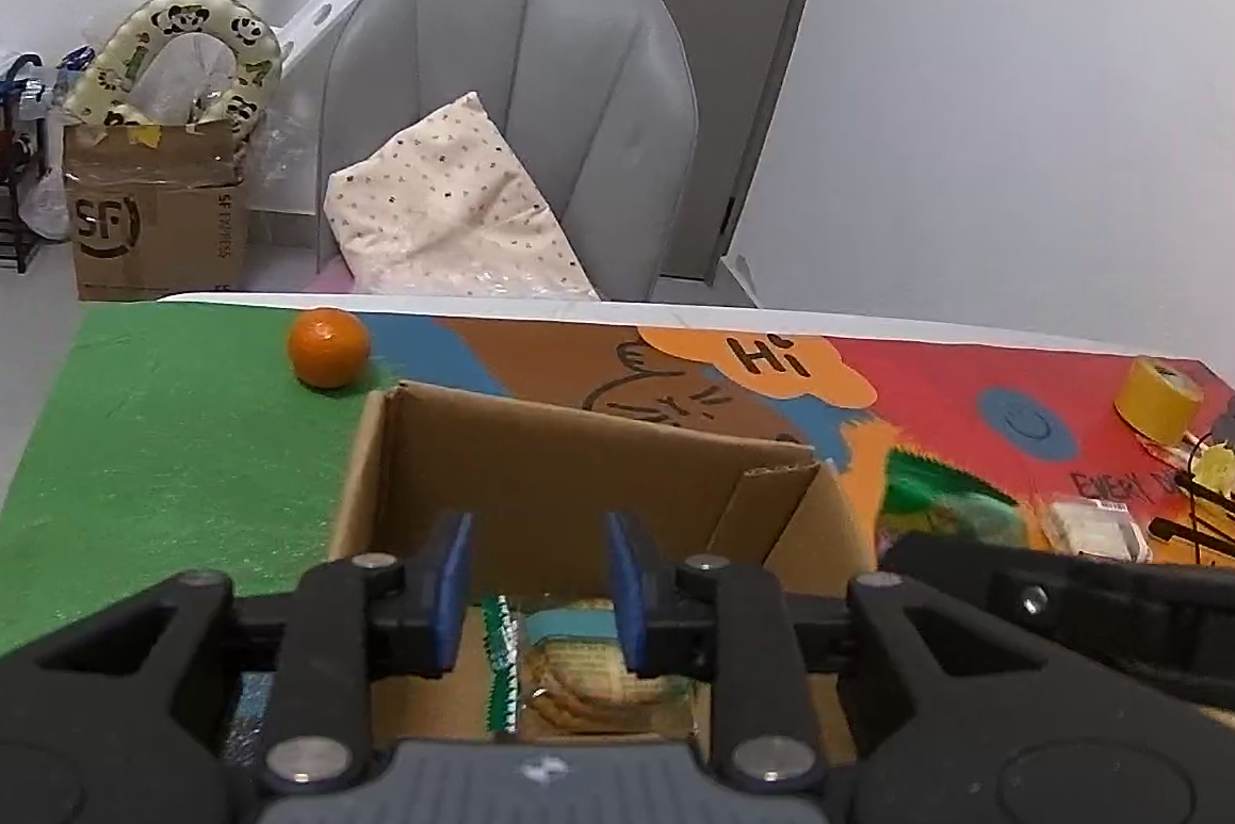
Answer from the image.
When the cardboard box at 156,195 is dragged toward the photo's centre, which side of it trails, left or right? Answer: left
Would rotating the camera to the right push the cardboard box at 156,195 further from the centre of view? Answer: yes
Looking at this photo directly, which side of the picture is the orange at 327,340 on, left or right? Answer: left
